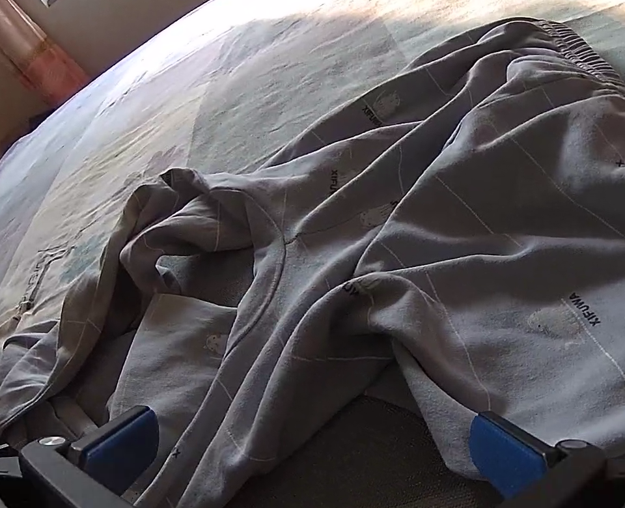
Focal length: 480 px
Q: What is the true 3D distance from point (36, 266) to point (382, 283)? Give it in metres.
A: about 0.514 m
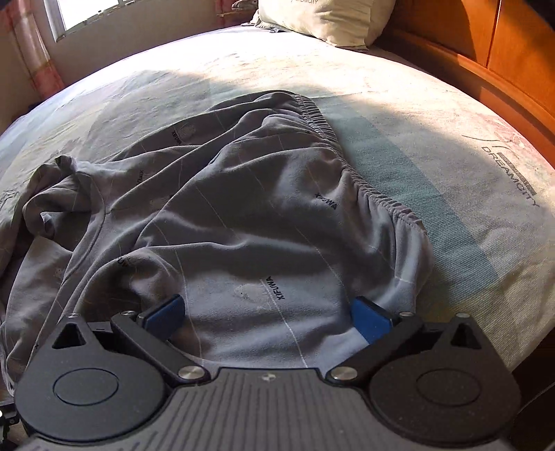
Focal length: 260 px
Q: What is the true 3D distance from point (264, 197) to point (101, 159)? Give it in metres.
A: about 0.266 m
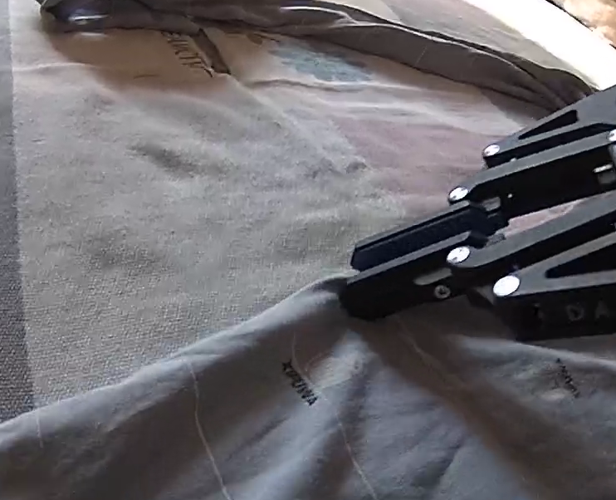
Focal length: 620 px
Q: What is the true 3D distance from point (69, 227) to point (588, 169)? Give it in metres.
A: about 0.185 m
